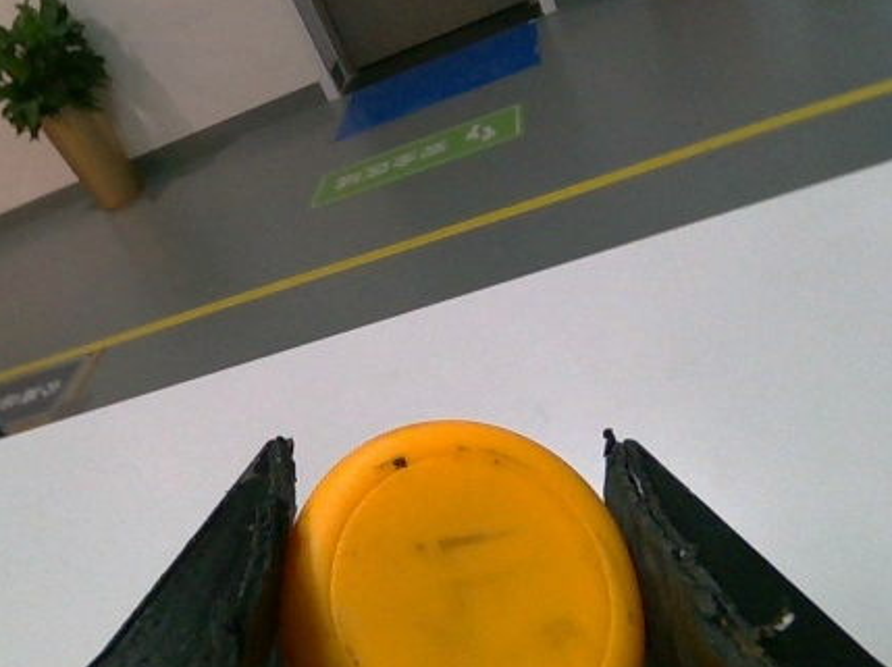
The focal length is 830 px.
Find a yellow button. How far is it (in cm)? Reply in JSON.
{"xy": [466, 622], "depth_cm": 7.9}
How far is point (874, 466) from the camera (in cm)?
29.8
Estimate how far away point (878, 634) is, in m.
0.251
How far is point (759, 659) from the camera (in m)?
0.066
